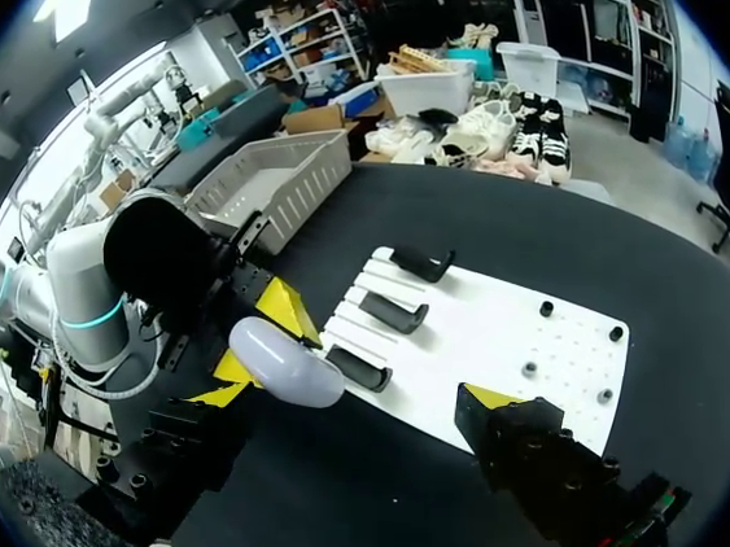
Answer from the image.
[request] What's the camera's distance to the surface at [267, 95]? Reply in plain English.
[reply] The camera is separated from the surface at [267, 95] by 113.1 centimetres.
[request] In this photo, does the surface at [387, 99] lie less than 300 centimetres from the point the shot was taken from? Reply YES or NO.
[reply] YES
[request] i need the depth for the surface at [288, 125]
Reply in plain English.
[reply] The distance from the camera to the surface at [288, 125] comes out to 148.8 centimetres.
